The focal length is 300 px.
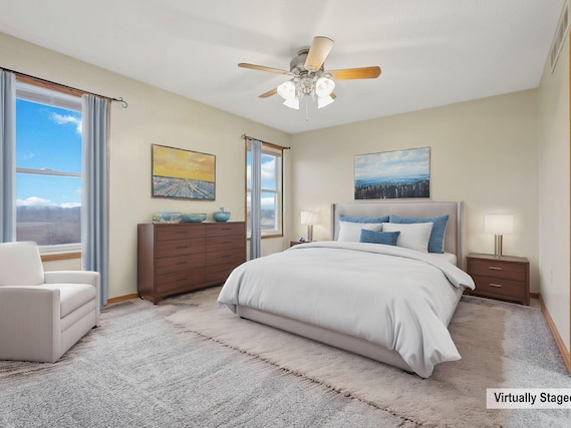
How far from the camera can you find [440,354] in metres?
1.82

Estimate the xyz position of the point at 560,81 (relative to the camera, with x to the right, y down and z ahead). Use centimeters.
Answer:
(226, -109, 250)

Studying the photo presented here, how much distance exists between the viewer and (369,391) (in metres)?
1.82

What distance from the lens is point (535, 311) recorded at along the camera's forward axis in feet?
10.9

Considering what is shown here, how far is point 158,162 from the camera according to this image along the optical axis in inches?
155

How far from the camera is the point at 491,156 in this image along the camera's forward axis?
412 cm

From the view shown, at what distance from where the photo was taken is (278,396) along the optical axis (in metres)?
1.77

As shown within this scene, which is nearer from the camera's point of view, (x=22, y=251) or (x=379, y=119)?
(x=22, y=251)

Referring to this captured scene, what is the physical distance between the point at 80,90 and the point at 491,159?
513cm

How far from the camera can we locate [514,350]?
238 centimetres

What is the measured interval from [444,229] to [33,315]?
4.41 m

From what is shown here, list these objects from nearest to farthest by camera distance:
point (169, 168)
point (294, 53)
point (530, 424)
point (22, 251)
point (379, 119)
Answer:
point (530, 424) < point (22, 251) < point (294, 53) < point (169, 168) < point (379, 119)

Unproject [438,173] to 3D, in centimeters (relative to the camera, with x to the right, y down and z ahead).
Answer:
(229, -60, 453)

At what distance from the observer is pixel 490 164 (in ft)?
13.5

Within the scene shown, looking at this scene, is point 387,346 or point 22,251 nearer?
point 387,346

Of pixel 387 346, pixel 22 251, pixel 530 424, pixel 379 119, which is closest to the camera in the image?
pixel 530 424

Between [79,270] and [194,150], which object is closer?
[79,270]

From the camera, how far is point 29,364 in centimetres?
207

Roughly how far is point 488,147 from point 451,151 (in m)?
0.45

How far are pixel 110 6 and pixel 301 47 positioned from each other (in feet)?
5.33

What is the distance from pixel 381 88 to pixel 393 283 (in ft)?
8.87

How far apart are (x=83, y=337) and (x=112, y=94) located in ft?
8.68

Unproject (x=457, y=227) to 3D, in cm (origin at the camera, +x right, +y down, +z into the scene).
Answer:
(238, 18, 419)
